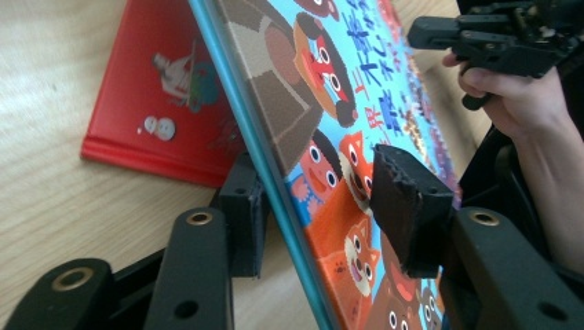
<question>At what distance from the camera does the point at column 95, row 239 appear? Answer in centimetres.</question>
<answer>12.2</answer>
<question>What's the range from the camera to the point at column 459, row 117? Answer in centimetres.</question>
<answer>38.2</answer>
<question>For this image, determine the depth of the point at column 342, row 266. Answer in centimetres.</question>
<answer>9.2</answer>
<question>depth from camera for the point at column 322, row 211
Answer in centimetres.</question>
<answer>9.3</answer>
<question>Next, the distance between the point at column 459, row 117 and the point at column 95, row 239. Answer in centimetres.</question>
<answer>40.4</answer>
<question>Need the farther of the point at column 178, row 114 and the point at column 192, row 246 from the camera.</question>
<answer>point at column 178, row 114</answer>
